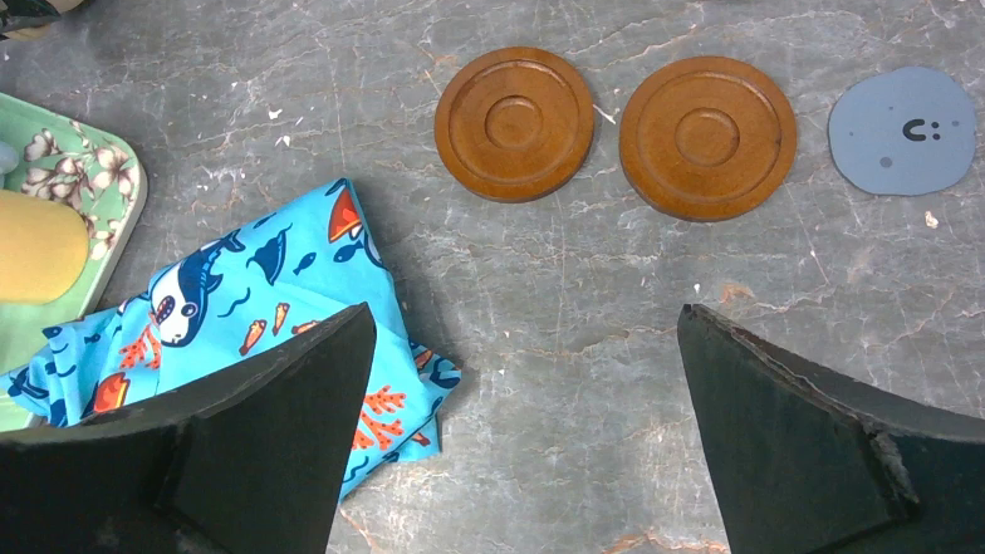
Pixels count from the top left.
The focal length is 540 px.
**Would the blue-grey coaster located at (903, 114) have to move leftward in the picture to reach its centre? Return JSON.**
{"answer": "yes"}

**Sharing only one half of the picture, left or right, which half would mostly show the yellow cup located at (42, 226)? Return JSON.**
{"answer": "left"}

**Between the blue-grey coaster located at (903, 114) and the image centre, which has the smaller pixel x-coordinate, the centre or the object? Return JSON.**
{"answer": "the centre"}

**Suppose the image is cut in two down the middle and only the right piece is saved. Is the yellow cup located at (42, 226) in the saved piece? Return JSON.**
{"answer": "no"}

